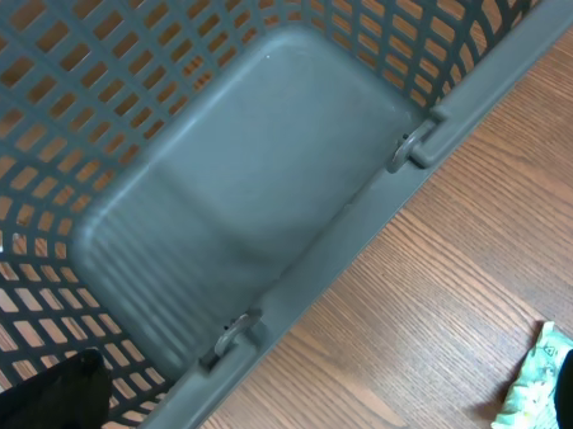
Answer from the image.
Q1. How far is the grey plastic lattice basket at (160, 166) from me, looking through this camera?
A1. 0.445 m

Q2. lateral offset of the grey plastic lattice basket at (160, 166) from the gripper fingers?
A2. 0.166 m left

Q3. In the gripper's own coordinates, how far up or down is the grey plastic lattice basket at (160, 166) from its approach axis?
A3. 0.063 m down

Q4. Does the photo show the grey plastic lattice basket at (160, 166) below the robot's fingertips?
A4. no

